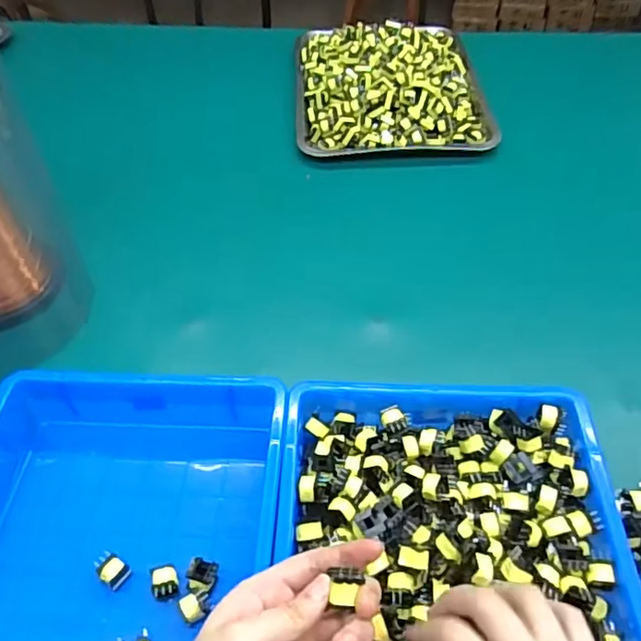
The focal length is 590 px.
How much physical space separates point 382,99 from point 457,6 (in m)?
1.979

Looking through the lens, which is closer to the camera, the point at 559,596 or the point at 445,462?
the point at 559,596

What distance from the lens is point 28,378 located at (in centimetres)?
50.0

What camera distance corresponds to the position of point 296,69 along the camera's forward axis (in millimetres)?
923

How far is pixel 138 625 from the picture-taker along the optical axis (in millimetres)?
419

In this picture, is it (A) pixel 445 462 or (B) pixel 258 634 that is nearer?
(B) pixel 258 634

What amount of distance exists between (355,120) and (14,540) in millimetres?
636

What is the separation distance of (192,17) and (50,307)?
2345 mm

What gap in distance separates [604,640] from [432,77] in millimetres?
713

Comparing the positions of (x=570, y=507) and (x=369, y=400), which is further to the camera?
(x=369, y=400)

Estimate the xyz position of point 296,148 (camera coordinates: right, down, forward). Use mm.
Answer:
(-34, -237, 809)

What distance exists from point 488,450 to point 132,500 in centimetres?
29.8

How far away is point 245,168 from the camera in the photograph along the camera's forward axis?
0.772m

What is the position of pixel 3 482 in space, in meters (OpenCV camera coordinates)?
(-0.266, 0.135, 0.490)

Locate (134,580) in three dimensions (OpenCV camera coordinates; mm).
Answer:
(-140, 197, 443)

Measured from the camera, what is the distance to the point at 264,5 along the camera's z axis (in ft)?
7.827

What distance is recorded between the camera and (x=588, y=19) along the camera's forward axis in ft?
7.856

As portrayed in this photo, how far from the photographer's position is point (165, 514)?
1.602 ft

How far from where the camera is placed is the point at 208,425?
52.9cm

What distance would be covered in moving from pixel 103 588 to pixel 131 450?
116mm

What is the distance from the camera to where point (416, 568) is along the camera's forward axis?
1.275ft

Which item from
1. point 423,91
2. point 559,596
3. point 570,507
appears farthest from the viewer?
point 423,91

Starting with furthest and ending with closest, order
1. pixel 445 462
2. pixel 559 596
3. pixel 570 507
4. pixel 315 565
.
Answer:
pixel 445 462 → pixel 570 507 → pixel 559 596 → pixel 315 565
